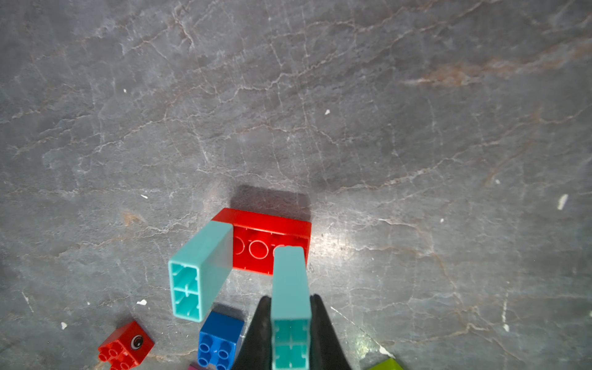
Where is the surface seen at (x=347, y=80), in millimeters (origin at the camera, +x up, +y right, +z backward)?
(56, 33, -119)

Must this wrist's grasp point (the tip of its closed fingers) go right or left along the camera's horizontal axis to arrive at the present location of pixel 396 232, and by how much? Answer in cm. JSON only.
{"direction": "right", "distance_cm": 7.1}

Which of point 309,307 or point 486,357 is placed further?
point 486,357

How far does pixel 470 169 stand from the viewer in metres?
0.122

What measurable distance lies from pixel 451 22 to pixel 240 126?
4.93 inches

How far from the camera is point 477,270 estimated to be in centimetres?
13.8

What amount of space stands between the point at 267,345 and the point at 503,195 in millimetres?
153

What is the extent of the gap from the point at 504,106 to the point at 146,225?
252mm

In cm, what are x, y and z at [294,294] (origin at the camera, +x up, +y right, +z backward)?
(-4.2, 0.2, -8.4)

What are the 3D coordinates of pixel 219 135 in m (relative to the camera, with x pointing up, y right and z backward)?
(0.031, -0.048, -0.140)

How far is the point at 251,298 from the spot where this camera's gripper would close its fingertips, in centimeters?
9.5

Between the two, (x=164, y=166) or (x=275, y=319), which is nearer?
(x=275, y=319)

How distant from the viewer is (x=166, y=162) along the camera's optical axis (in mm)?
151

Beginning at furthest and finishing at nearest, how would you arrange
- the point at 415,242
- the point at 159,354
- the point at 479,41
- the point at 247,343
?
the point at 159,354
the point at 415,242
the point at 479,41
the point at 247,343

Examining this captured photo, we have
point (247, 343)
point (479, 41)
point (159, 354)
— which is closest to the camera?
point (247, 343)

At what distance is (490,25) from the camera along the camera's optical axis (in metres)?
0.103

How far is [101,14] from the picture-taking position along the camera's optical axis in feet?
0.425

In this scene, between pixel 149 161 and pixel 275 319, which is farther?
pixel 149 161

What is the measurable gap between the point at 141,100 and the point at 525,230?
25.9cm

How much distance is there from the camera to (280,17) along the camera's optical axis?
0.379 feet

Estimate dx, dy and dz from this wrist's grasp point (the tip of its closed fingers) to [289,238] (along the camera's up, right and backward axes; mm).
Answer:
(19, -1, -34)

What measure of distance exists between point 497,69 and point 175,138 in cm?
19.4

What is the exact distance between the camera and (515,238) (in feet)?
0.423

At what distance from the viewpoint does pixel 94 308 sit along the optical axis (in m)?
0.210

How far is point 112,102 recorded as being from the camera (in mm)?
145

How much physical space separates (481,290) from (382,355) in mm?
88

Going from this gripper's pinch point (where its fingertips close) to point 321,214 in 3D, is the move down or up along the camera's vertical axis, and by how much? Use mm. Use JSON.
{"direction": "up", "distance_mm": 31}
